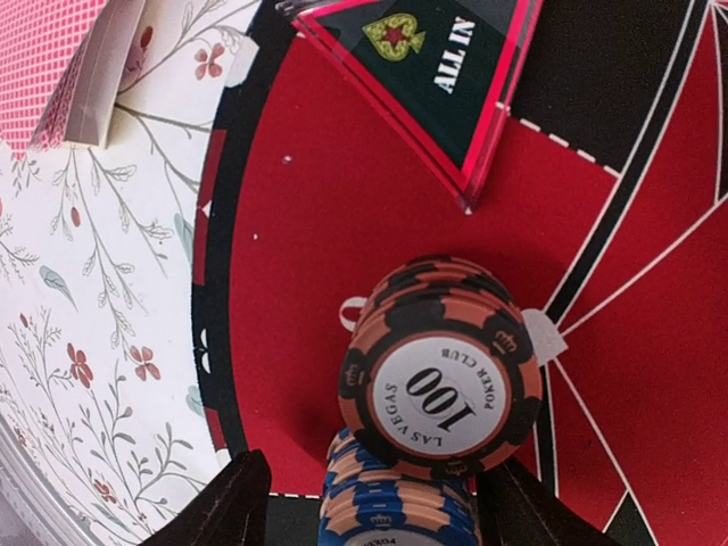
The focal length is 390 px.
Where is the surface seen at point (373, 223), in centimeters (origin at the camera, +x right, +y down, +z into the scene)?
(0.2, -1.1, 9.2)

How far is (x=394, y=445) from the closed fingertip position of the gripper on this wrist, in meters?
0.026

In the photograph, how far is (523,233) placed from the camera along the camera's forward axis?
8.4cm

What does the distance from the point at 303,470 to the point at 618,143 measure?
0.414 ft

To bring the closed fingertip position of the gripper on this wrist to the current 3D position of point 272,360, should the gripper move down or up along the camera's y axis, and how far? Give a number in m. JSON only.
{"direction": "up", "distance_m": 0.027}

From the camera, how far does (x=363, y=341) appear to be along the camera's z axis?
72 mm

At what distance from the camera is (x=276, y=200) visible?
0.096 metres

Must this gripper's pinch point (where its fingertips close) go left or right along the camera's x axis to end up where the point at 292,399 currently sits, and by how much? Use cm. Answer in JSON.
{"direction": "left", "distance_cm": 2.2}

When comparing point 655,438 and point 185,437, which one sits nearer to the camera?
point 655,438

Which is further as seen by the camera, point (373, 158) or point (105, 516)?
point (105, 516)

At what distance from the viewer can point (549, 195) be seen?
81mm

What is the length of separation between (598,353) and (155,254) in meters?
0.131

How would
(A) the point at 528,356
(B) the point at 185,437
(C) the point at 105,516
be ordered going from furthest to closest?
(C) the point at 105,516
(B) the point at 185,437
(A) the point at 528,356

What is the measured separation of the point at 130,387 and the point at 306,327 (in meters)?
0.084

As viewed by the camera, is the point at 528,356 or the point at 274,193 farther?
the point at 274,193

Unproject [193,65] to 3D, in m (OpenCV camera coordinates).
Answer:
(-0.052, -0.062, 0.098)

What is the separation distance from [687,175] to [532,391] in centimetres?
6.7

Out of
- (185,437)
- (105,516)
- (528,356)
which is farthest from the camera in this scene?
(105,516)

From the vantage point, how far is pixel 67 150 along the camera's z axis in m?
0.116

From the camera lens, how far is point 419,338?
0.226 feet

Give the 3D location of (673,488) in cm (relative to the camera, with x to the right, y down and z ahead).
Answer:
(9.8, 7.0, 8.3)

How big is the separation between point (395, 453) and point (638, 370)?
67 mm

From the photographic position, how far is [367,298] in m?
0.087

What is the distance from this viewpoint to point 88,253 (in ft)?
0.392

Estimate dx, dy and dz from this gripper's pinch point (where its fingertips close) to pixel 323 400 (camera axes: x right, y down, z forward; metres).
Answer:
(-0.013, -0.016, 0.010)

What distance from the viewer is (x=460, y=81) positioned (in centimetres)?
7.8
